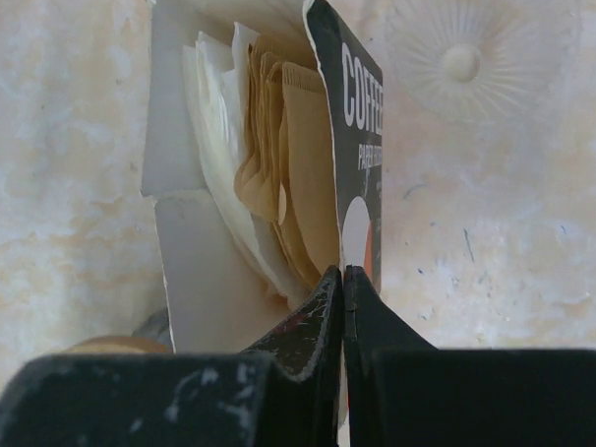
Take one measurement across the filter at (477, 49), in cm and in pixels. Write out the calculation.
Physical size ~ 12.5 cm
Edges: (388, 49), (574, 49)
Size in pixels = 574 - 388 = 186 px
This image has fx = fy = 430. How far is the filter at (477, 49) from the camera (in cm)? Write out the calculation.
Distance from the camera = focal length * physical size / size in pixels = 430 * 12.5 / 186 = 28.9 cm
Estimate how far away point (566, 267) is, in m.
0.298
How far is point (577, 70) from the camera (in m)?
0.285
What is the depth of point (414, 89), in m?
0.294
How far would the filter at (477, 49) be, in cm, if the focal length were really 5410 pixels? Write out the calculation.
Distance from the camera = focal length * physical size / size in pixels = 5410 * 12.5 / 186 = 363.6 cm
